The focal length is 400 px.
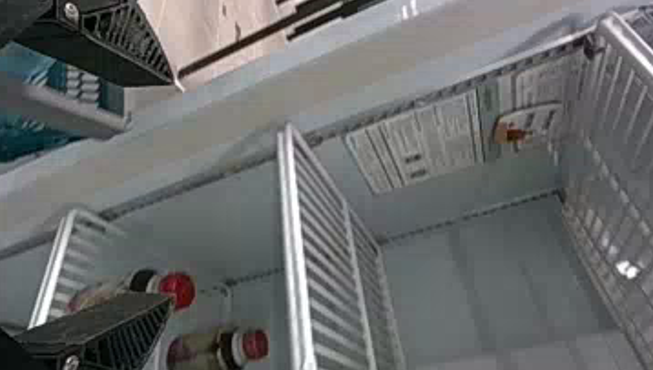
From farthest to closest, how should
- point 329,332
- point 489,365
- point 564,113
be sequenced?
point 489,365, point 564,113, point 329,332

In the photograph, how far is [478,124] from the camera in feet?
1.441

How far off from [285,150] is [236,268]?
0.377m

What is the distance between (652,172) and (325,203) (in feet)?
0.948

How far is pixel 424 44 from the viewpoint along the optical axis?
0.346 meters

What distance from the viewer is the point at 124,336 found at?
0.442ft

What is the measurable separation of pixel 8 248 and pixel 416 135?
56.0 cm

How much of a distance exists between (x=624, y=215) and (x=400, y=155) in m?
0.231

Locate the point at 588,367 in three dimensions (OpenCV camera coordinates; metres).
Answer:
(0.313, 0.219, 0.482)

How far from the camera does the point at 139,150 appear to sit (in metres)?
0.403

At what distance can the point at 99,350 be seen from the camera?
122 millimetres

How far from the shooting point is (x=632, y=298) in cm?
45.2

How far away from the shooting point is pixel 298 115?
1.292 feet

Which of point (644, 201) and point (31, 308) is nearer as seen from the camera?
point (644, 201)

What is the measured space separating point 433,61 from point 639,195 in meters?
0.222

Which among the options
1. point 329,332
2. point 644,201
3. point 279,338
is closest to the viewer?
point 329,332

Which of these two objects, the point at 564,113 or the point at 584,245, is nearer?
the point at 564,113

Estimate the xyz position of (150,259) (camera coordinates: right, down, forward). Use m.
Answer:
(-0.252, 0.107, 0.555)

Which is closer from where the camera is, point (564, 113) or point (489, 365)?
point (564, 113)

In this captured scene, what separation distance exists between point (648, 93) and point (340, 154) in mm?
270

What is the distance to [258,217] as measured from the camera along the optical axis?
53.9 centimetres

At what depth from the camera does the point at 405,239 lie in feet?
2.112

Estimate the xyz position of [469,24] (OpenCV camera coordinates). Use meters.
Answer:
(0.120, -0.135, 0.335)
